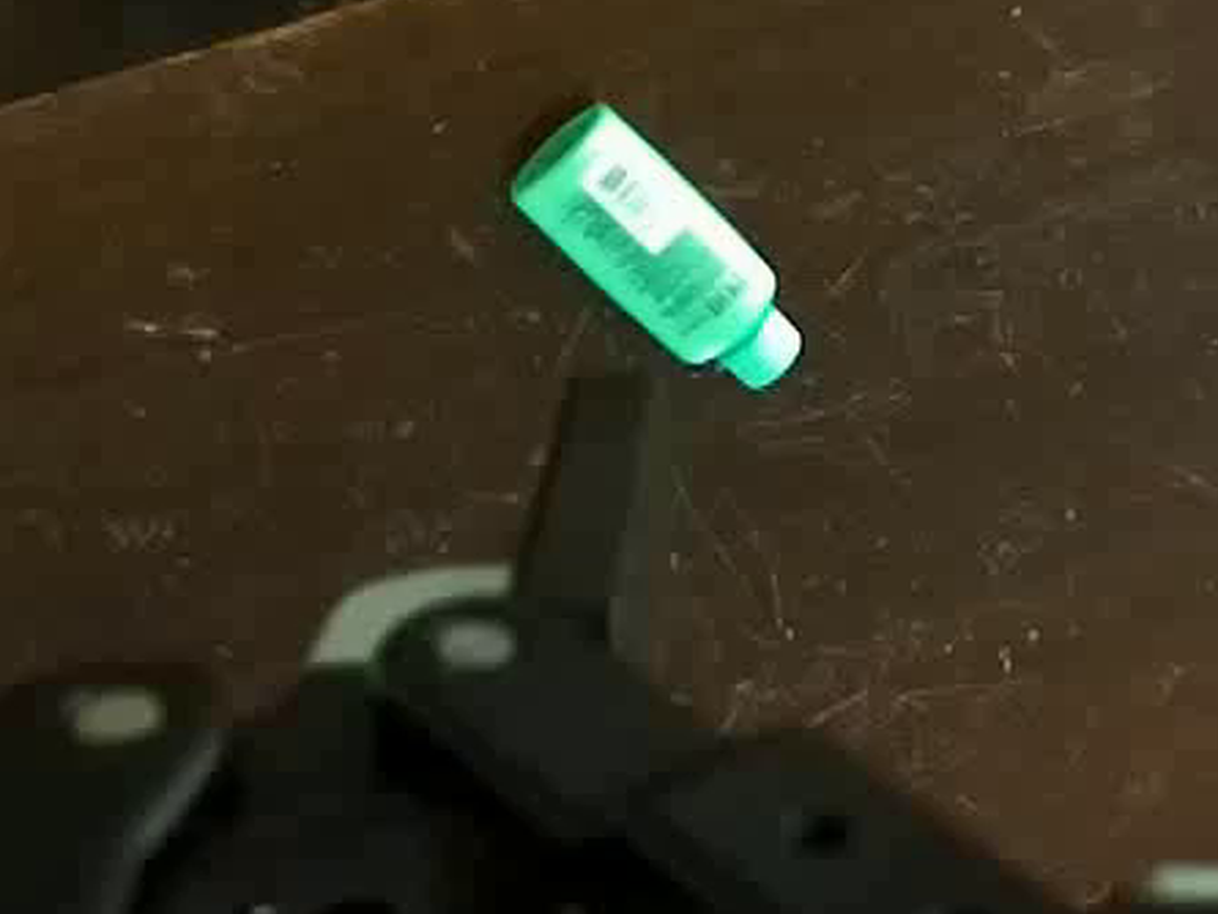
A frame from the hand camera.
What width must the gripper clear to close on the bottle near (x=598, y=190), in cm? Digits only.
4.0

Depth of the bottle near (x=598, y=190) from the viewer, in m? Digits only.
0.568

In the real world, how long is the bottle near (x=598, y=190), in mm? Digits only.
102

